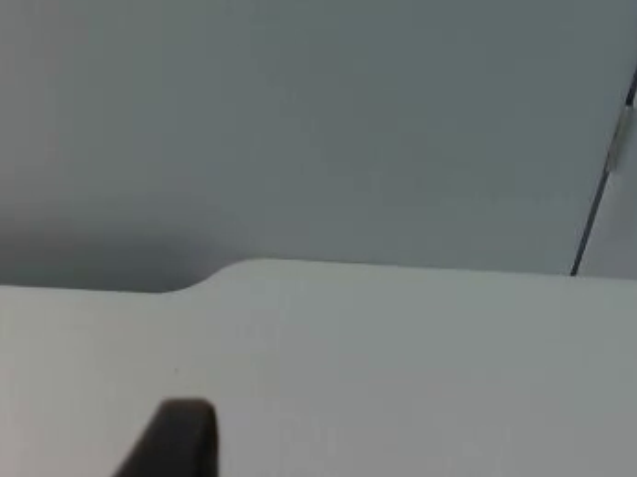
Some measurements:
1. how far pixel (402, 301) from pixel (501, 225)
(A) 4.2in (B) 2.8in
B
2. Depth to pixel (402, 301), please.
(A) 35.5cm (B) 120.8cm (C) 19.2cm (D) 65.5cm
D
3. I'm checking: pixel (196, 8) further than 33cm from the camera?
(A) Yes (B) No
A
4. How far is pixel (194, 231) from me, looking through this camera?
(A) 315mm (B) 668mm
B
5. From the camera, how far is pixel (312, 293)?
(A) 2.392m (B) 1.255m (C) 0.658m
C
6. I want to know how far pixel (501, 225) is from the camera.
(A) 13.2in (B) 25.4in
B
